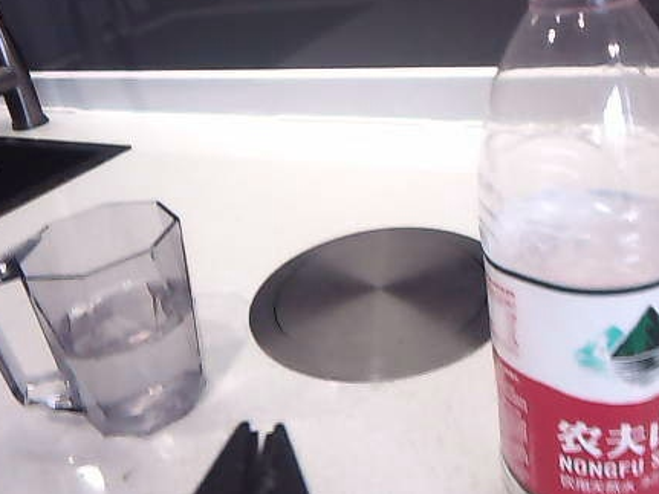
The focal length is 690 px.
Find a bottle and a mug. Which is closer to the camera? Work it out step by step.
Bottle: pixel (587, 181), depth ≈ 18.9 cm
Mug: pixel (101, 273), depth ≈ 30.9 cm
Compare the depths: 18.9 < 30.9
Closer: bottle
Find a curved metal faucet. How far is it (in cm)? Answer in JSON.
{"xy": [9, 81], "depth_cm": 101.1}
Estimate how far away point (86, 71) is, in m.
1.021
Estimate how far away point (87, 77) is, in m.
1.005
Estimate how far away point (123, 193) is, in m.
0.682
